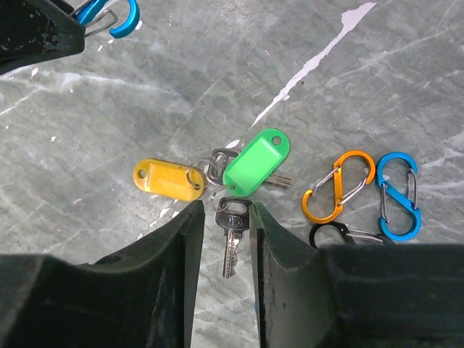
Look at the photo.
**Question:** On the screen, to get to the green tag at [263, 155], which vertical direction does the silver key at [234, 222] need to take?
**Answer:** up

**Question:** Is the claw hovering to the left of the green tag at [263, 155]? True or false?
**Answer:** true

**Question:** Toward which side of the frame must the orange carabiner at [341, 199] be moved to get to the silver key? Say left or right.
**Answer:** left

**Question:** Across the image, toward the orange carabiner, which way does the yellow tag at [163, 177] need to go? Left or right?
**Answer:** right

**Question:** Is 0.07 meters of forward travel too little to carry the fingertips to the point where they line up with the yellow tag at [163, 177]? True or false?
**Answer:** false

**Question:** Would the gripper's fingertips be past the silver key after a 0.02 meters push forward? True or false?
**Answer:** true

